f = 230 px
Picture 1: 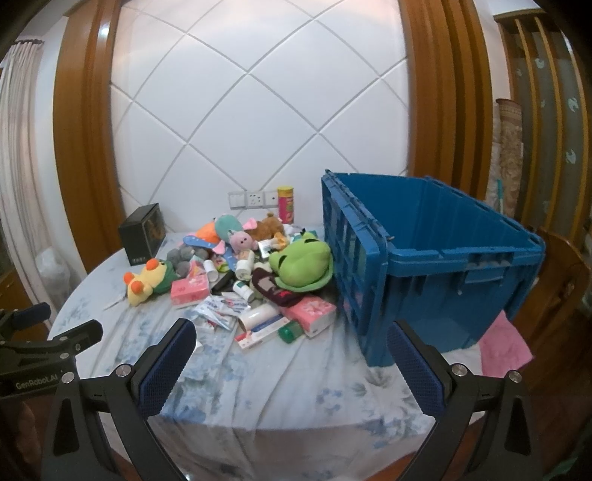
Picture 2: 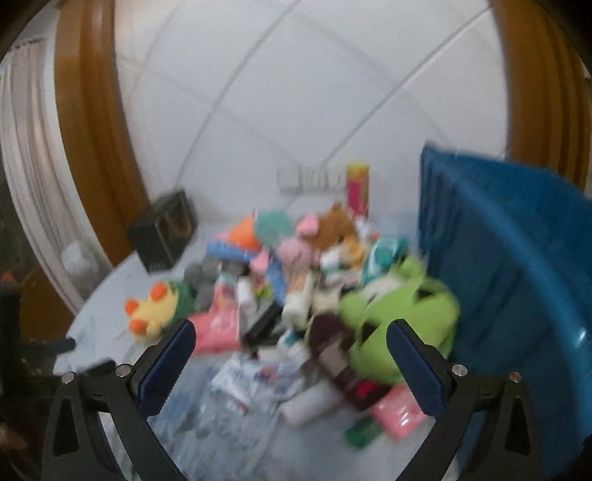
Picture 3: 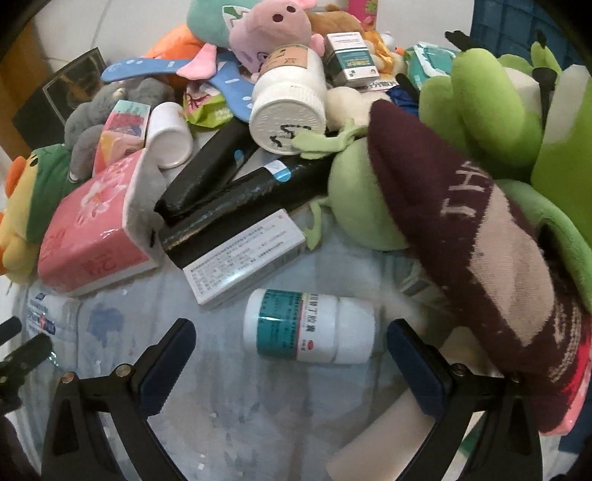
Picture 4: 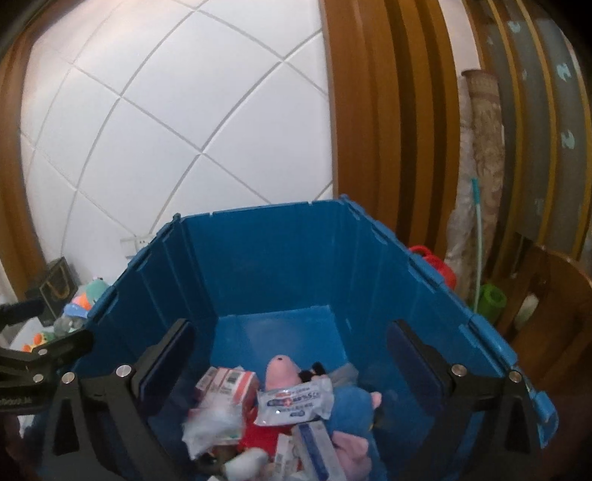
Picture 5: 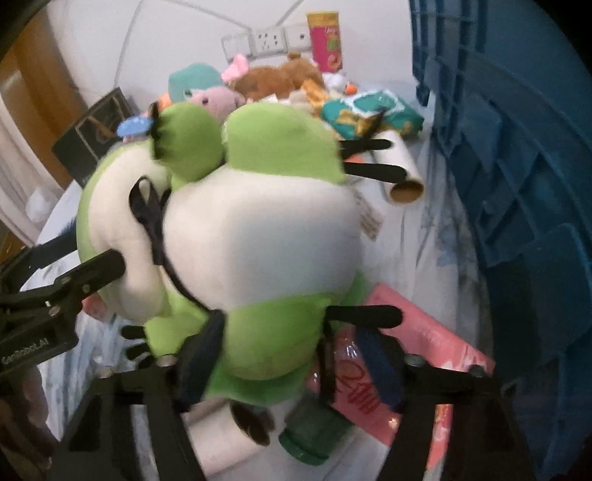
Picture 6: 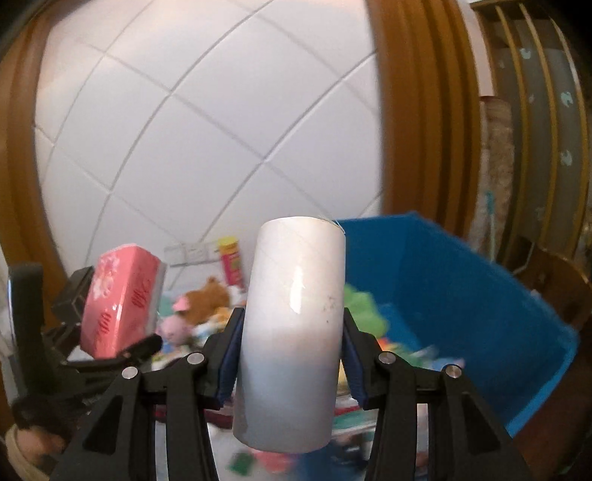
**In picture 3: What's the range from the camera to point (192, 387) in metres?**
0.106 meters

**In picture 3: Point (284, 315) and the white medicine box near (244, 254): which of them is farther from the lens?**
the white medicine box near (244, 254)

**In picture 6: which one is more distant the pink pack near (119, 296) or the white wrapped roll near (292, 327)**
the pink pack

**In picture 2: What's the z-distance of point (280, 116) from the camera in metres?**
0.666 meters

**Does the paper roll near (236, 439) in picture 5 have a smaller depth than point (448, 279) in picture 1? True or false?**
true

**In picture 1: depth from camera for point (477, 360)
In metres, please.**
0.371 meters

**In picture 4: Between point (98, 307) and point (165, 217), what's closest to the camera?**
point (98, 307)

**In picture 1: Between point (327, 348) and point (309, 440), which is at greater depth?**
point (327, 348)

